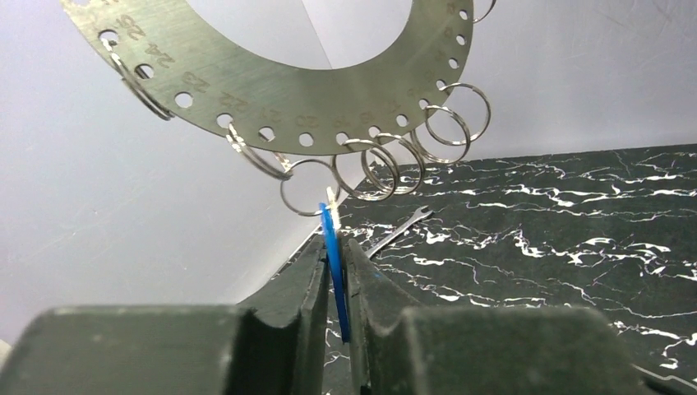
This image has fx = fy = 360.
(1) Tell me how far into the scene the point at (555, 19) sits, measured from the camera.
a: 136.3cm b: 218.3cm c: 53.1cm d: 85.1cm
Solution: c
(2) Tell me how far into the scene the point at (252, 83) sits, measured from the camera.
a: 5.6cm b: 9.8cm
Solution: b
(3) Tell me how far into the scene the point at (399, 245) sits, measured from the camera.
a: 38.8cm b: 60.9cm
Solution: b
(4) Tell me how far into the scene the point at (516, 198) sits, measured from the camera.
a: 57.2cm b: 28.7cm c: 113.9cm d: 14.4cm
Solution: a
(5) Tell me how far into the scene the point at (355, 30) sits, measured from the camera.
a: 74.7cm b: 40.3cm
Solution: a
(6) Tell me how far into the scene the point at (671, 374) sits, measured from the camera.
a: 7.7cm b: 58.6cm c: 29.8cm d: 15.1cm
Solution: c
